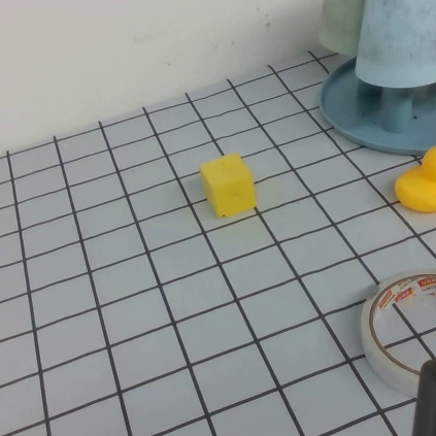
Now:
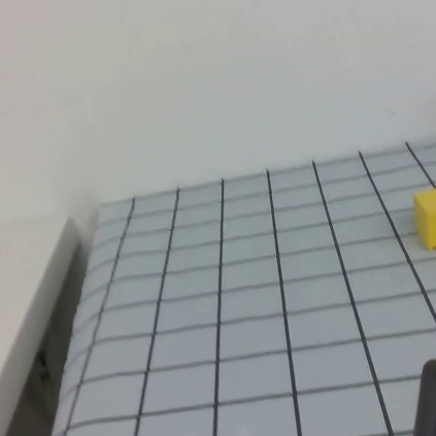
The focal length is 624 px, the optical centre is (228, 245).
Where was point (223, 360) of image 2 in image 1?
[45, 370]
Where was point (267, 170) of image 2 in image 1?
[54, 136]
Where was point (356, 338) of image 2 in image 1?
[166, 323]
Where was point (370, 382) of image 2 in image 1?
[184, 367]
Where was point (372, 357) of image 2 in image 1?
[183, 340]
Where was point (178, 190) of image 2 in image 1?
out of view
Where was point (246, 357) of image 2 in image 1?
[68, 361]
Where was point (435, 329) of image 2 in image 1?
[232, 301]
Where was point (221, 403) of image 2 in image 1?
[51, 418]
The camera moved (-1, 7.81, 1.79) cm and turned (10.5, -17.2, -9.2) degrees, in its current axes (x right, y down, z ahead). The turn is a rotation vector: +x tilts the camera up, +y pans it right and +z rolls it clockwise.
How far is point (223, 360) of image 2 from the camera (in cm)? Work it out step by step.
Same point in image 1: (45, 370)
Lens distortion: small
Corrected for the turn = (45, 370) rotated by (-10.5, 17.2, 9.2) degrees = (206, 469)
Disparity in y = 469 - 360 = 109 px
Pixels from centre = 469 - 245 = 224 px
Depth = (focal length * move down - pixels from centre * move ahead) / disparity = (624 * 7.81 - 224 * 1.79) / 109 = (4873.44 - 400.96) / 109 = 4472.48 / 109 = 41.0 cm
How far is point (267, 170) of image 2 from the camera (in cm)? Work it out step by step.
Same point in image 1: (54, 136)
Lens distortion: small
Corrected for the turn = (54, 136) rotated by (-10.5, 17.2, 9.2) degrees = (256, 243)
Disparity in y = 243 - 170 = 73 px
Pixels from centre = 243 - 245 = -2 px
Depth = (focal length * move down - pixels from centre * move ahead) / disparity = (624 * 7.81 - (-2) * 1.79) / 73 = (4873.44 - (-3.58)) / 73 = 4877.02 / 73 = 66.8 cm
